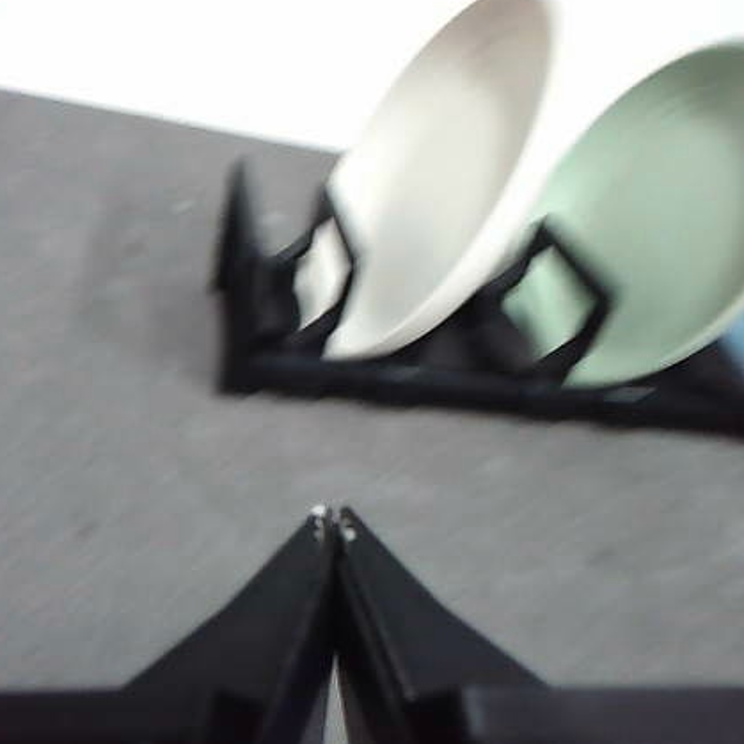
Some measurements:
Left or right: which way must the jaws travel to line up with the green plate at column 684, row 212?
right

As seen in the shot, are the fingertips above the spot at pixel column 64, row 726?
yes

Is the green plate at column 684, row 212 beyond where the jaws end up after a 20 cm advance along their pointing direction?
yes

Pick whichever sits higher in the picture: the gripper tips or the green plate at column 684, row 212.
the green plate at column 684, row 212

